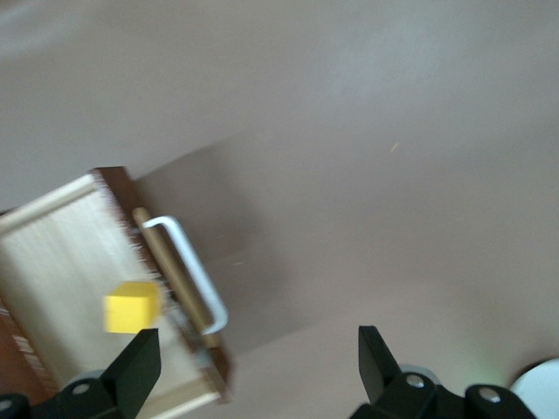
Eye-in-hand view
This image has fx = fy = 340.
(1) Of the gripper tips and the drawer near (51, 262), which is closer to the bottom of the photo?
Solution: The gripper tips.
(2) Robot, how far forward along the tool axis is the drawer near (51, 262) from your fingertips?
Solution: 291 mm.
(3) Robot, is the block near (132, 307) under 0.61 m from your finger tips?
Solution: Yes.
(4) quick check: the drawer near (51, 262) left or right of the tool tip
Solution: Left.
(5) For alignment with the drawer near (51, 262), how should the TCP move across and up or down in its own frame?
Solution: Left: 299 mm, down: 44 mm.
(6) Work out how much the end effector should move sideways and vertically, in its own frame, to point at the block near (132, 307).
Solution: Left: 174 mm, down: 91 mm.
